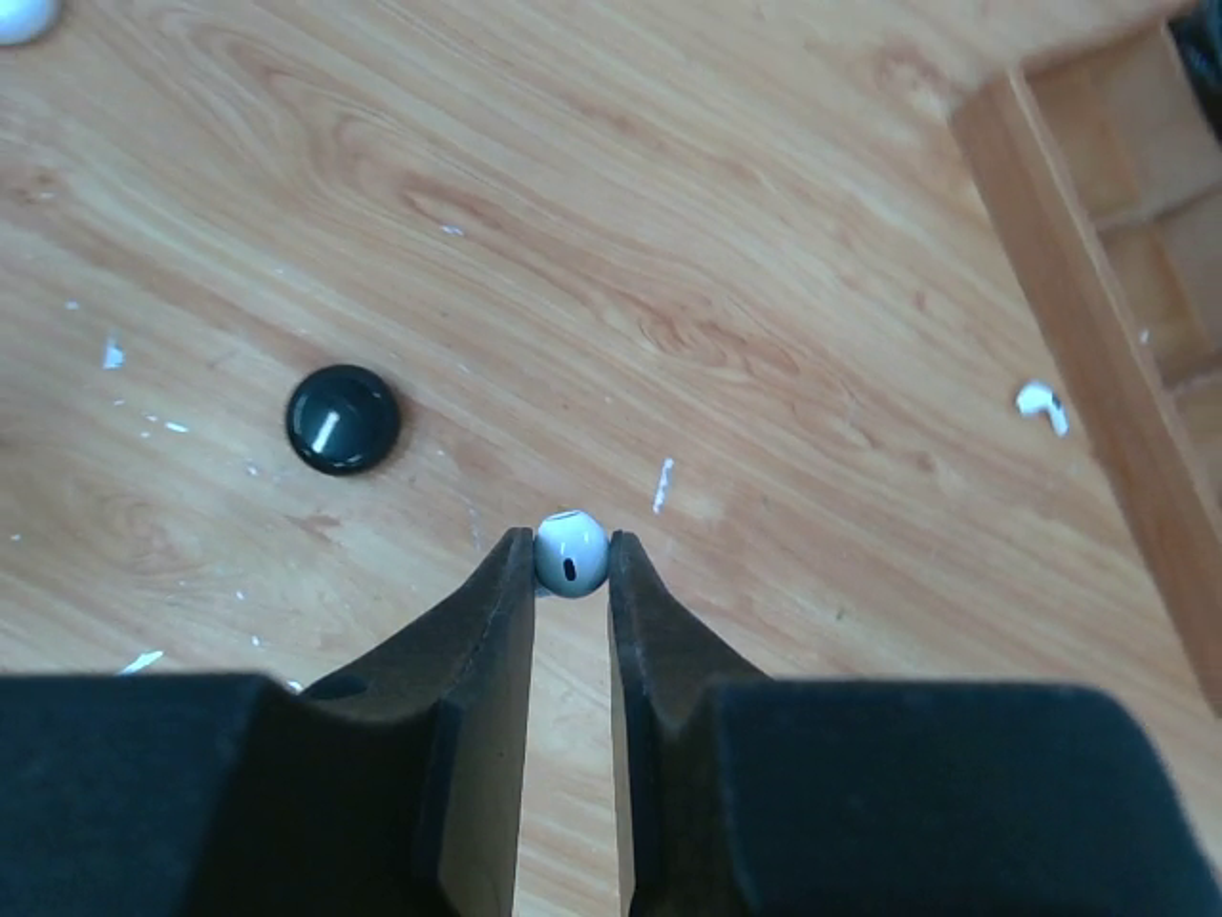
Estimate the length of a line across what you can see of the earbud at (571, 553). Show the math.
Actual span ~ 1.6 cm
Endpoints: (571, 511), (571, 597)
Apparent span = 597 - 511 = 86 px
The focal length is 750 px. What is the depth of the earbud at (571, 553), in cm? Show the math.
Depth = focal length * actual span / apparent span = 750 * 1.6 / 86 = 14.0 cm
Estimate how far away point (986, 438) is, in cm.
37.9
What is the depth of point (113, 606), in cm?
31.6
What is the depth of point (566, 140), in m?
0.361
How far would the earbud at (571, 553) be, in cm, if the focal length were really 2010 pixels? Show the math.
Depth = focal length * actual span / apparent span = 2010 * 1.6 / 86 = 37.4 cm
